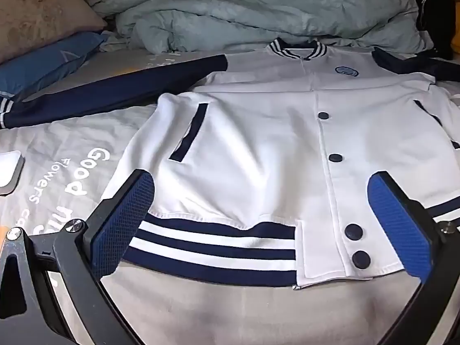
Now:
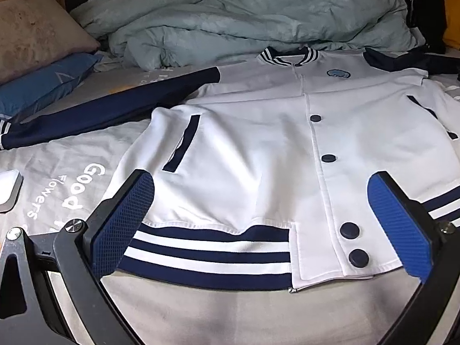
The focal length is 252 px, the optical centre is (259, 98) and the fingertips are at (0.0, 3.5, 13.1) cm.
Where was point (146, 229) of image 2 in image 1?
[152, 220]
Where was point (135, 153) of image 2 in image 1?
[141, 141]
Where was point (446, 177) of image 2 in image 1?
[447, 187]
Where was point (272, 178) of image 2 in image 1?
[280, 175]
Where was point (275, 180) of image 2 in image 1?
[283, 177]
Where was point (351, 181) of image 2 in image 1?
[356, 183]
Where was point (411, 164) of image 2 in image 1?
[415, 170]
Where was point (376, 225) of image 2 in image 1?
[377, 225]
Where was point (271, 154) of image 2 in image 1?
[279, 149]
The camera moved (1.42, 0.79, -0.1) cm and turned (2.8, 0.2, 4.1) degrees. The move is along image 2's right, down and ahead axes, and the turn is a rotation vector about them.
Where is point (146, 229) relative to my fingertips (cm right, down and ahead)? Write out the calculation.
Match in image 1: (152, 220)
Lens distortion: too large to triangulate
Estimated depth ≈ 20.3 cm
Right of the camera ≈ -10.9 cm
Down from the camera ≈ 12.7 cm
From the fingertips = (right, down, depth) - fingertips = (-10.9, 12.7, 20.3) - (0.0, 3.5, 13.1) = (-10.9, 9.2, 7.2) cm
Would the fingertips close on that exact spot? no
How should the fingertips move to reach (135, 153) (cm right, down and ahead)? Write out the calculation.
Match in image 1: (141, 141)
Lens distortion: too large to triangulate
Estimated depth ≈ 31.8 cm
Right of the camera ≈ -17.4 cm
Down from the camera ≈ 7.8 cm
From the fingertips = (right, down, depth) - fingertips = (-17.4, 7.8, 31.8) - (0.0, 3.5, 13.1) = (-17.4, 4.3, 18.7) cm
Would the fingertips close on that exact spot? no
